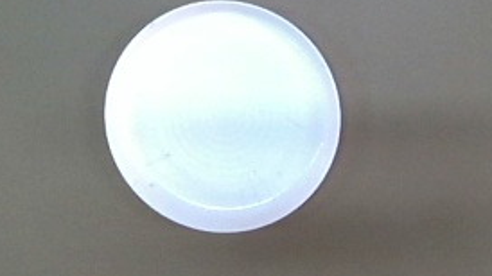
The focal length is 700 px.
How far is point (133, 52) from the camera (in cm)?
53.9
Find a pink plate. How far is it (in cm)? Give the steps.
Pixel: (221, 115)
Endpoints: (105, 116), (340, 116)
Apparent span = 340 − 105 = 235 px
Real span ≈ 18.5 cm
Distance from the camera = focal length × real span ÷ apparent span = 700 × 18.5 ÷ 235 = 55.1 cm
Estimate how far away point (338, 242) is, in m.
0.573
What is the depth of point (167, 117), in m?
0.554
